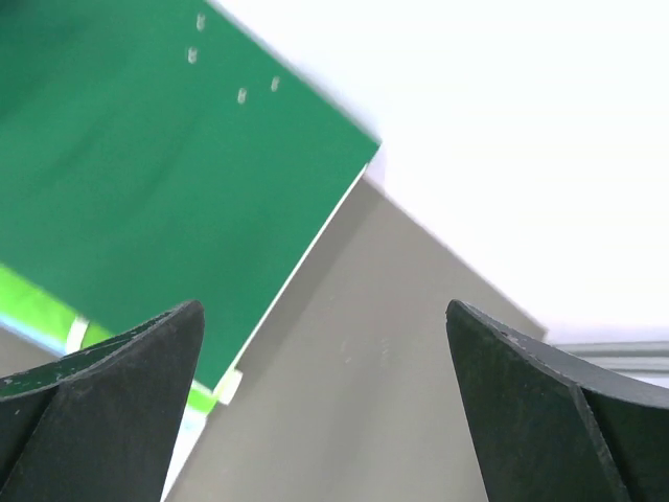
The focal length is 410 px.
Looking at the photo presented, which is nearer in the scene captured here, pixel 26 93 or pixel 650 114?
pixel 650 114

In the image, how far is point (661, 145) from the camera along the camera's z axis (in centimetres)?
29.6

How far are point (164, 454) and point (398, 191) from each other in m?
0.413

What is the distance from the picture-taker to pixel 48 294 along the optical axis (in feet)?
0.967

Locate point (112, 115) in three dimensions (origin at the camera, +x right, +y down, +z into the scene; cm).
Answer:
(-17.8, -11.1, 32.4)

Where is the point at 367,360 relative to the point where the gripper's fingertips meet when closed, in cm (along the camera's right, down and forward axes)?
(3.9, 9.4, 29.1)

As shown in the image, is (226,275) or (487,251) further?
(487,251)

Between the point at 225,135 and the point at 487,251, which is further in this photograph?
the point at 487,251

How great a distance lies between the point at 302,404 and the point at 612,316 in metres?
0.368

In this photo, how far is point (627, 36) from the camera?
0.835ft

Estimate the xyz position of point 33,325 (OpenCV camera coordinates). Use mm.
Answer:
(-224, 53, 301)

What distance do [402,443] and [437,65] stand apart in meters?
0.374

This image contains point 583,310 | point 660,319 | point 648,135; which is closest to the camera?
point 648,135

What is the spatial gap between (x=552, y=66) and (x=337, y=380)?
1.090ft

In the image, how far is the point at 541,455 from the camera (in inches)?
3.29

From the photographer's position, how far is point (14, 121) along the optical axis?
299 millimetres

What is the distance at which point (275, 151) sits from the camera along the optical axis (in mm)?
373

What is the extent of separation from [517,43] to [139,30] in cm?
30.3

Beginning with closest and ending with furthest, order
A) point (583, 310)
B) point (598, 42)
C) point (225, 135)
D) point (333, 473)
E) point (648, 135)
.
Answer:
point (598, 42)
point (648, 135)
point (225, 135)
point (333, 473)
point (583, 310)

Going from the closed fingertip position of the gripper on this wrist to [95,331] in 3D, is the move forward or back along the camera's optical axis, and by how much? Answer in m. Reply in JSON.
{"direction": "forward", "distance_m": 0.152}

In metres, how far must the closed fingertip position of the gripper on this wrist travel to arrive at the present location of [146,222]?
0.233

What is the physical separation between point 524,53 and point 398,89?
0.367 ft

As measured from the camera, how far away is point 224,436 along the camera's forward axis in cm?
36.5

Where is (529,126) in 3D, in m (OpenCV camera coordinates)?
(0.161, -0.106, 0.336)

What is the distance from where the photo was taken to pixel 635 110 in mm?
285

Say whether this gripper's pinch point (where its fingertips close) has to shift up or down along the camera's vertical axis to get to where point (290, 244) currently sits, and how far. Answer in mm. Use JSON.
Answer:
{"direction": "up", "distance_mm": 29}

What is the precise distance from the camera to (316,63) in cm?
39.7
